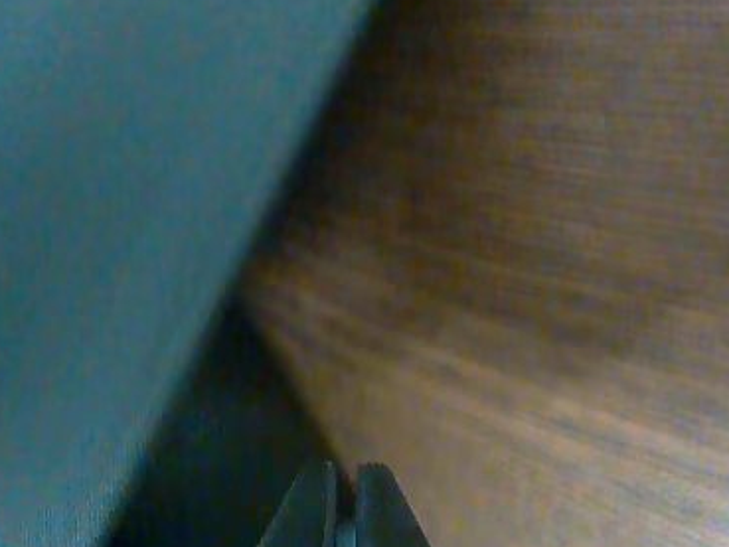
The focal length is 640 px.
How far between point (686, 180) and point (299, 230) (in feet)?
0.280

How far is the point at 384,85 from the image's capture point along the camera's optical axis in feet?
0.433

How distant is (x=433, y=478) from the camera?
13.8 centimetres

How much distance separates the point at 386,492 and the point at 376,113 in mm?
81

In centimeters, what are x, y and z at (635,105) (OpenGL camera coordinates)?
(4.3, 2.7, -10.2)

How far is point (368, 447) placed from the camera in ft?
0.490

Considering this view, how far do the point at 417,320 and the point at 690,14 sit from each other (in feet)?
0.240

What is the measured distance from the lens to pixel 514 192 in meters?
0.117

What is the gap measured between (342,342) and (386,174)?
0.041m

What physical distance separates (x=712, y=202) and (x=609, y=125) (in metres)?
0.020

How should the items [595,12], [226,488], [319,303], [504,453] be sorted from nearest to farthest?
[595,12], [504,453], [319,303], [226,488]

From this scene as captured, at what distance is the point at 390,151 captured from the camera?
13.3 cm

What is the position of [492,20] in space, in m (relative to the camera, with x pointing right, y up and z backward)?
(0.023, 0.046, -0.115)

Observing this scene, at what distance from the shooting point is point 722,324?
0.098 m

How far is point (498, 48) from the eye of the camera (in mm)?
115

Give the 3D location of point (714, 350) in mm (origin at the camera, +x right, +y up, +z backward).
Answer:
(54, -12, -100)

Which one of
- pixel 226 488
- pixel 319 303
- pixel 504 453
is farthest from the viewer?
pixel 226 488

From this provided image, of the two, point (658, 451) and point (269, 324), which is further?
point (269, 324)

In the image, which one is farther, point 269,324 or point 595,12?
point 269,324

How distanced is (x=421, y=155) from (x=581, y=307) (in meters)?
0.043

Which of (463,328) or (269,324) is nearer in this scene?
(463,328)

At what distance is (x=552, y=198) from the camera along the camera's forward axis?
0.369 feet

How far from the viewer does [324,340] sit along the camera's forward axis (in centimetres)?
15.4
